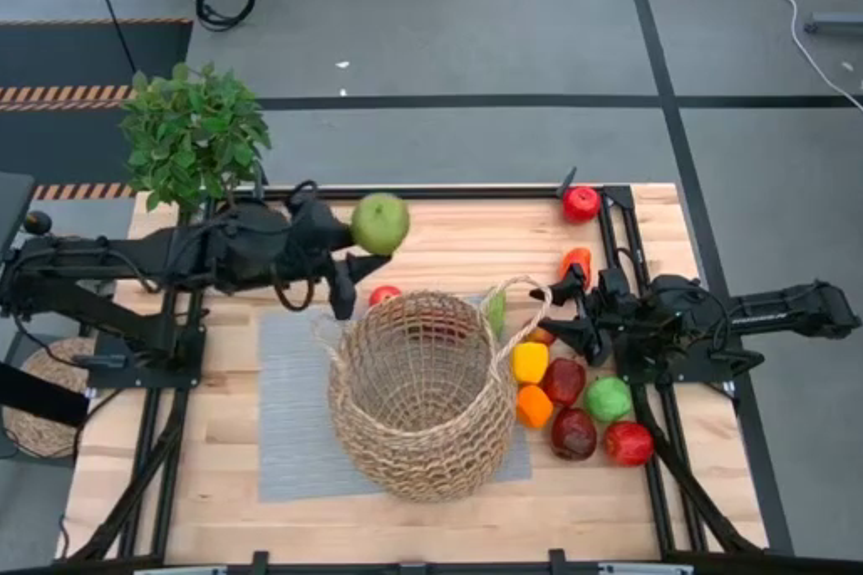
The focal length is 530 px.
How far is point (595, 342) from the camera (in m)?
0.80
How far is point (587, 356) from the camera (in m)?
0.81
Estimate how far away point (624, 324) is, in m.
0.84
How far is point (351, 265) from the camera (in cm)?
66.0
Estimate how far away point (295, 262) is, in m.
0.65
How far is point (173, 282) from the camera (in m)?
0.61
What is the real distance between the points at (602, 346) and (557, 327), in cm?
7.2
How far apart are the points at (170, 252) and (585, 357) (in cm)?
60.1
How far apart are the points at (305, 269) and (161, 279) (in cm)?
16.7
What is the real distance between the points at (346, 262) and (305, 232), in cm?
6.7
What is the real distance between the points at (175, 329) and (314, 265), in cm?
40.4
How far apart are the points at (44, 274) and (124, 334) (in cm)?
23.3
